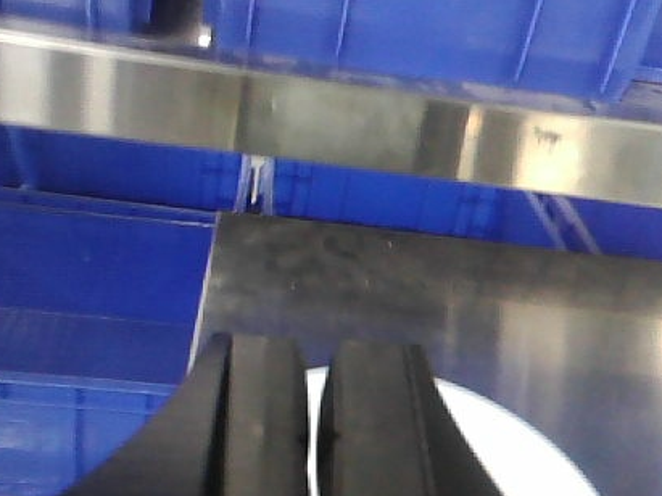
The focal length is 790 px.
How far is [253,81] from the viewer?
0.518 metres

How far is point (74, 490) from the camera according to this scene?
79mm

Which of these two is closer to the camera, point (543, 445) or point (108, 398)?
point (543, 445)

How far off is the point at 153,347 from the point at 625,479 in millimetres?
767

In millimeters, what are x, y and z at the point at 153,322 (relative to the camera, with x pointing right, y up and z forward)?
(-248, -105, 1114)

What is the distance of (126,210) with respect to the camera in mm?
1057

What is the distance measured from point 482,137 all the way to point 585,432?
20.8cm

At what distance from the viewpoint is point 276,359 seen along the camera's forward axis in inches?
4.36

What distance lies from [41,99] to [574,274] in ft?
1.256

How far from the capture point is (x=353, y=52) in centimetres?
56.5

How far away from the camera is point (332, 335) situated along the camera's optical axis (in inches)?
18.40

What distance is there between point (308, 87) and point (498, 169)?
145 mm

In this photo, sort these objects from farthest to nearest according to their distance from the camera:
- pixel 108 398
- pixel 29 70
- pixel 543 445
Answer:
pixel 108 398 > pixel 29 70 > pixel 543 445

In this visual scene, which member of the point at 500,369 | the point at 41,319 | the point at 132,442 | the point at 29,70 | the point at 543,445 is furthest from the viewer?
the point at 41,319

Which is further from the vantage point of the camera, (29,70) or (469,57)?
(469,57)

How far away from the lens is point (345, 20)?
0.560 metres

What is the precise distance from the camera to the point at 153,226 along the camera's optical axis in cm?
103.7

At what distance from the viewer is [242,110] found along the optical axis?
52.8 centimetres

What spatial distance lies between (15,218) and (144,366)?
254 mm

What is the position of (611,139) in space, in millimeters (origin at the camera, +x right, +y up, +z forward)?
(191, 75, 555)

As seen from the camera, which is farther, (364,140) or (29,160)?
(29,160)

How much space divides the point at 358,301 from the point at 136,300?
658 mm

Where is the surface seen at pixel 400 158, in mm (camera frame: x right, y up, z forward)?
(48, 62, 552)
